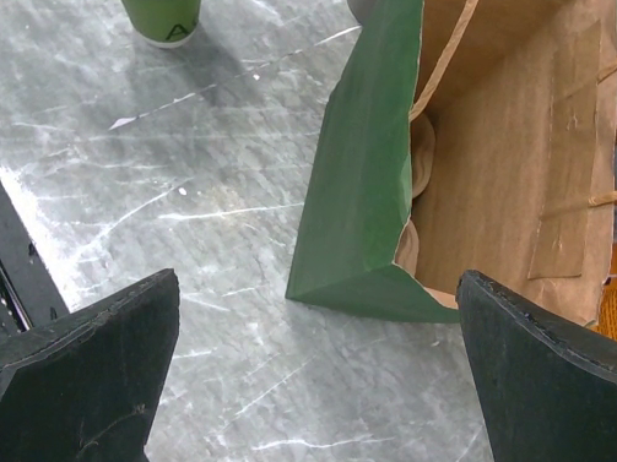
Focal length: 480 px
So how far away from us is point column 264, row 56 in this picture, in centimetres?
About 50.7 cm

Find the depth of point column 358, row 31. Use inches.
About 21.0 in

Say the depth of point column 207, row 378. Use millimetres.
About 439 mm

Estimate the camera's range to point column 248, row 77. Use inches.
About 19.6 in

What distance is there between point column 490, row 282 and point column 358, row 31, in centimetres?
About 47.2 cm

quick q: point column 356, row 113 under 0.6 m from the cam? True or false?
True

